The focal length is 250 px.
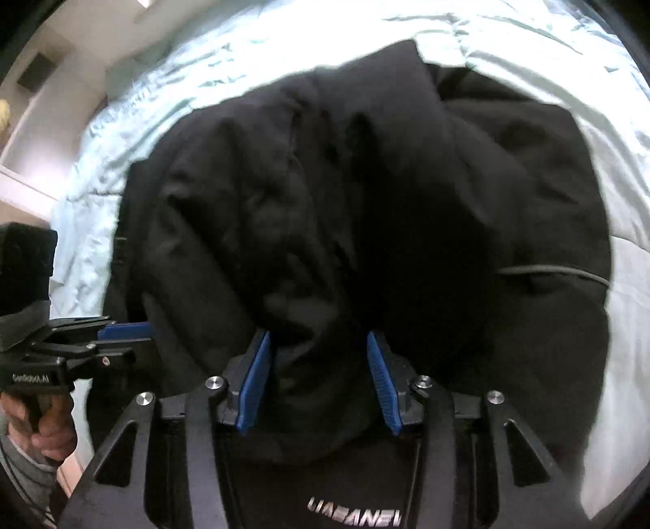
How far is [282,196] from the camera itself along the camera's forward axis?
0.380 ft

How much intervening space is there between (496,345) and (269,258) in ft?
0.423

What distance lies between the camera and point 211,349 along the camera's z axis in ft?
0.363

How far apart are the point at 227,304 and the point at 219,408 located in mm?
59

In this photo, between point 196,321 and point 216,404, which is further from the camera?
point 196,321

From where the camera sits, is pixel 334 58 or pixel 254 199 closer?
pixel 254 199

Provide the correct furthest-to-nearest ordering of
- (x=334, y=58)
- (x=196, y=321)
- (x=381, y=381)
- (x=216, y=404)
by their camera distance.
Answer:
(x=334, y=58)
(x=196, y=321)
(x=381, y=381)
(x=216, y=404)

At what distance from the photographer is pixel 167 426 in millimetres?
63

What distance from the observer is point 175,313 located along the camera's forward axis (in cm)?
11.1

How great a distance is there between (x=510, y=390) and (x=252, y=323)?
146 mm

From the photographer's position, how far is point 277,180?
0.382 ft

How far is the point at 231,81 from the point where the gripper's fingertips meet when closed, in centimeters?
33.9

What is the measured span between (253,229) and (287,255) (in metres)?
0.021

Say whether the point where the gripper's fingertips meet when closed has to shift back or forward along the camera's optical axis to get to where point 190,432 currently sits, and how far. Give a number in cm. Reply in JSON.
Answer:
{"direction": "back", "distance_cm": 7.6}

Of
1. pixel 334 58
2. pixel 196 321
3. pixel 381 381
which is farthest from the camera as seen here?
pixel 334 58

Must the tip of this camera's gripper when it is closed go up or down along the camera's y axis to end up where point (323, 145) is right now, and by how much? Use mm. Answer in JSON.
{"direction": "up", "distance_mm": 107}

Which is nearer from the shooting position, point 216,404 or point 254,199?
point 216,404

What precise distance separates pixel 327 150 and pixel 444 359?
13.3 cm

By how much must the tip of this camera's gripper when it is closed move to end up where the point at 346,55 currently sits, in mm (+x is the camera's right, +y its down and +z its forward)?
(26, -279, 75)

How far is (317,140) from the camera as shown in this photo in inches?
5.10

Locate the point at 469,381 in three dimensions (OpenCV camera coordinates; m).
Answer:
(0.081, 0.062, 0.111)

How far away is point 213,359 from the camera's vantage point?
110mm

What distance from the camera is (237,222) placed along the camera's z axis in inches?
4.66

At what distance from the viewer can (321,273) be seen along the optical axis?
11.7 cm

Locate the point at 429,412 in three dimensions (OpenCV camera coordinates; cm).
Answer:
(3.3, 4.4, 6.2)

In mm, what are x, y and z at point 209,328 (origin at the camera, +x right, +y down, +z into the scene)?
(-56, 29, 112)

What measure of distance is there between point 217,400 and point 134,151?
0.417 m
